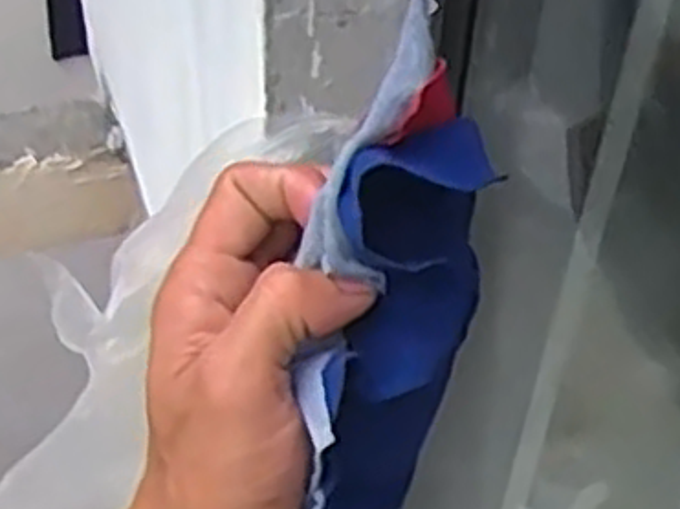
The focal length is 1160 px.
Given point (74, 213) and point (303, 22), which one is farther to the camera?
point (74, 213)

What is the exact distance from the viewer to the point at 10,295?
162.7cm

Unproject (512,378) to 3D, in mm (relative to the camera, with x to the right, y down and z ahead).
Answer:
(91, 65, 609)

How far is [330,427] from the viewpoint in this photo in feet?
1.011

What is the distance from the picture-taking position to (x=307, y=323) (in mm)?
318

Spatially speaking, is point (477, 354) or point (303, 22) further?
point (477, 354)

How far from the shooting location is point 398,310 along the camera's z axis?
0.334 metres

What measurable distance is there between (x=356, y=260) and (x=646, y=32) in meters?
0.255

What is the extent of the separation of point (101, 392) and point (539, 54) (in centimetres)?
33.4

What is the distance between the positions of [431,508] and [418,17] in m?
0.394

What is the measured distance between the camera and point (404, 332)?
1.096ft

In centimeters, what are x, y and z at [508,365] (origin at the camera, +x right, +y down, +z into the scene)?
(8.8, 5.8, 60.2)

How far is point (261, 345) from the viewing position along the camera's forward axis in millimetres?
311

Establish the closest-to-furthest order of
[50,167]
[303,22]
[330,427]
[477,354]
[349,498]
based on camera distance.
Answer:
[330,427], [349,498], [303,22], [477,354], [50,167]

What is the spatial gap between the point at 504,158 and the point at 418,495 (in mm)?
243

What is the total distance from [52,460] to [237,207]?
419 millimetres

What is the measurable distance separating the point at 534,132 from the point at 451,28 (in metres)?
0.097

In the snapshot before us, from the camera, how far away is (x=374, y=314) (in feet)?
1.093

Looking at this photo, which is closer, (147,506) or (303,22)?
(147,506)

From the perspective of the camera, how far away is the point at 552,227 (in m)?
0.539

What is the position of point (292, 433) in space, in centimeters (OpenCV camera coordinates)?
(-1.3, 5.0, 31.9)

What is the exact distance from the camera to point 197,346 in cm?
33.2

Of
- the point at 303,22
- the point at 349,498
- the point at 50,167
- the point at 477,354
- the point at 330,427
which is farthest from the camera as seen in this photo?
the point at 50,167
